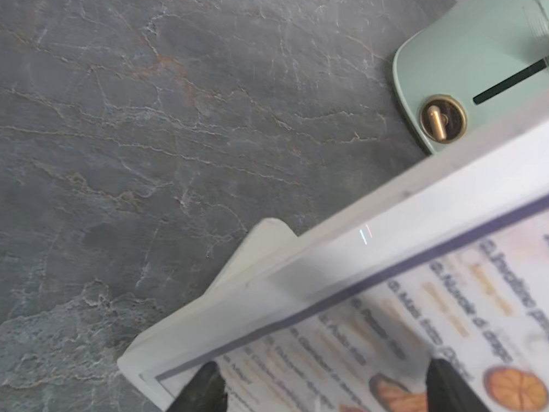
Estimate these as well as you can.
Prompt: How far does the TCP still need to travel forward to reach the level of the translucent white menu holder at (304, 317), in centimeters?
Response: 0.7 cm

